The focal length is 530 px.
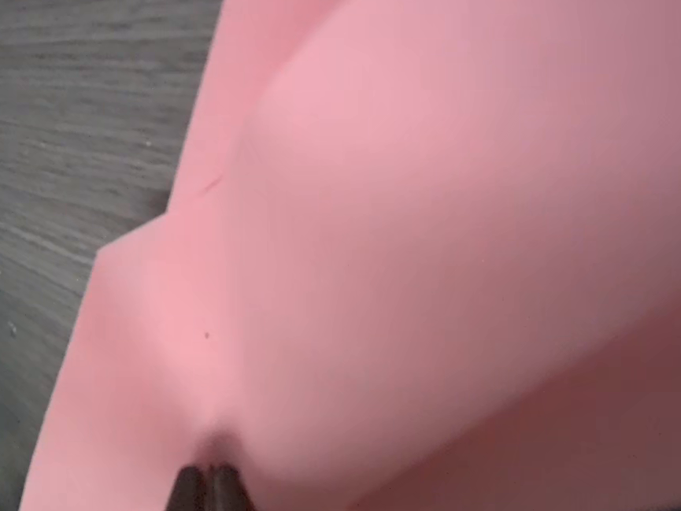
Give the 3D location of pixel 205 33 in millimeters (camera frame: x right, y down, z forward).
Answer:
(-21, -33, 78)

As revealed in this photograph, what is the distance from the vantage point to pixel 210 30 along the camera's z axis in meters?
0.077

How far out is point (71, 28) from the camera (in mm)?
94

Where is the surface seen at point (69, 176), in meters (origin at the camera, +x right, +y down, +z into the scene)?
(-0.059, -0.016, 0.105)

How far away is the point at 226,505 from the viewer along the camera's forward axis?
0.271 feet

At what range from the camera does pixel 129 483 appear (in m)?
0.106

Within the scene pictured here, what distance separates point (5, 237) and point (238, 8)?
0.097 metres

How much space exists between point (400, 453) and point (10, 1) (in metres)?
0.117

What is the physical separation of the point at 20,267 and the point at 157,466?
6.4 centimetres

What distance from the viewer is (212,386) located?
86 millimetres

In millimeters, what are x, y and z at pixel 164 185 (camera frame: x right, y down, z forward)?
(-32, -12, 90)

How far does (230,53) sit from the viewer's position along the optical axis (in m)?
0.074

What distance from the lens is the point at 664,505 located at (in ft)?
0.209

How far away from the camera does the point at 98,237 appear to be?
0.104 meters

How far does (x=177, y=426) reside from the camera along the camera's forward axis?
0.304 ft
